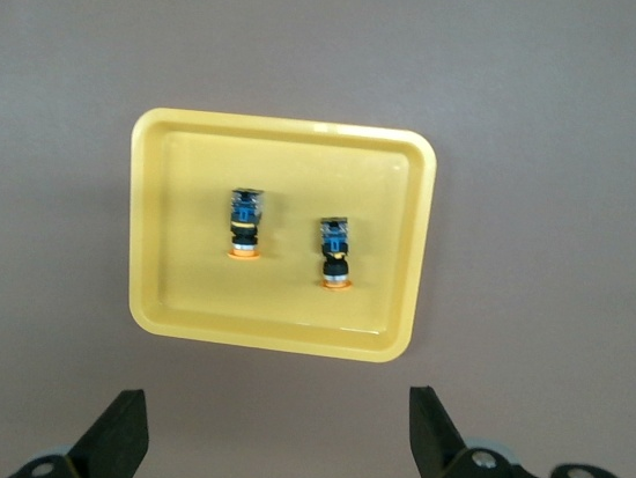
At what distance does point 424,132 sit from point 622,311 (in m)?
0.306

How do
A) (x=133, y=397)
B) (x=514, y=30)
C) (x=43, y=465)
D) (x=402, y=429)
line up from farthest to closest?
1. (x=402, y=429)
2. (x=514, y=30)
3. (x=133, y=397)
4. (x=43, y=465)

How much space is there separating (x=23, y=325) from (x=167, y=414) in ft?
0.723

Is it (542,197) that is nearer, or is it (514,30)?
(514,30)

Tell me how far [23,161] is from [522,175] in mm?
581

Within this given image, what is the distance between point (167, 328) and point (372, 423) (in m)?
0.281

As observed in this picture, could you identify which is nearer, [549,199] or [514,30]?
[514,30]

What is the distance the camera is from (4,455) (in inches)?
24.23

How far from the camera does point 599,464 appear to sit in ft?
1.820

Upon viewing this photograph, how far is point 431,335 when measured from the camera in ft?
1.760

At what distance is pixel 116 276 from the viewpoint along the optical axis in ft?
1.803

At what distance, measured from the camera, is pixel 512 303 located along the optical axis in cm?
52.2

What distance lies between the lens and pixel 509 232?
506mm

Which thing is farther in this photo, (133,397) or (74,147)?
(74,147)

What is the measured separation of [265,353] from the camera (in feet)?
1.825

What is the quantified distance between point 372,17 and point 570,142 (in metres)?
0.250

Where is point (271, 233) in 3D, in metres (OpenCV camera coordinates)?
(-0.055, -0.007, 0.526)

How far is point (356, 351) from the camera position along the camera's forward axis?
20.47 inches

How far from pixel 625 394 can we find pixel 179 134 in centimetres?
60.4

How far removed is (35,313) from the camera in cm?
56.8

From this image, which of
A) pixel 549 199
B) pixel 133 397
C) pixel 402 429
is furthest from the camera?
pixel 402 429

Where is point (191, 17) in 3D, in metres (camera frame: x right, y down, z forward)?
(-0.139, -0.243, 0.482)

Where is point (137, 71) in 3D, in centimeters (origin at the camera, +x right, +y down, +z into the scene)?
(-20.5, -19.0, 49.8)
